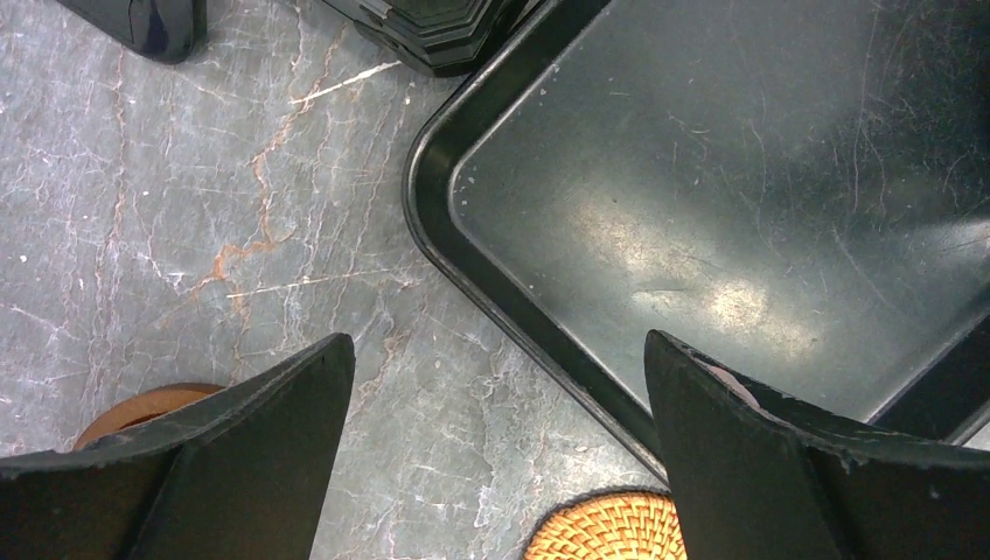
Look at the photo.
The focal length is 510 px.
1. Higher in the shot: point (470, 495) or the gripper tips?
the gripper tips
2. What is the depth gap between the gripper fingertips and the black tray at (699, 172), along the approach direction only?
92 millimeters
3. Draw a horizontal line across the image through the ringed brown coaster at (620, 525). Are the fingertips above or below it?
above
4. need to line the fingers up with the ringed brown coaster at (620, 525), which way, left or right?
right
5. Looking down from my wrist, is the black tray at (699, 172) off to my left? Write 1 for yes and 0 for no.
0
